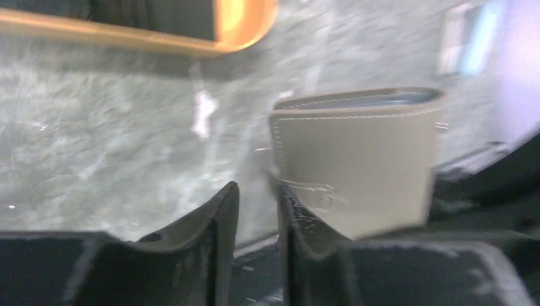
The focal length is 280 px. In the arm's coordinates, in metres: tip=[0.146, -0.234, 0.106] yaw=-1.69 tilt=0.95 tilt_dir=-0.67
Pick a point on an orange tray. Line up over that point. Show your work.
Orange tray: pixel (244, 18)
Where the gripper would land: (195, 164)
Offset right in the picture ≈ 0.034 m
Offset up in the picture ≈ 0.115 m
Picture right, in the arm's axes = (cos(yaw), sin(yaw)) = (cos(-1.69), sin(-1.69)) = (-0.119, -0.993)
Picture up, in the arm's axes = (-sin(yaw), cos(yaw)) = (0.993, -0.119)
Move = offset right × picture right + offset up × picture up = 0.034 × (-0.119, -0.993) + 0.115 × (0.993, -0.119) = (0.110, -0.047) m
Goal = tip + move = (0.146, -0.234) + (0.110, -0.047) = (0.256, -0.281) m
Length of the move = √(0.110² + (-0.047)²) = 0.120 m
Lined up before the move (within 0.02 m)? 0.120 ≥ 0.02, so no
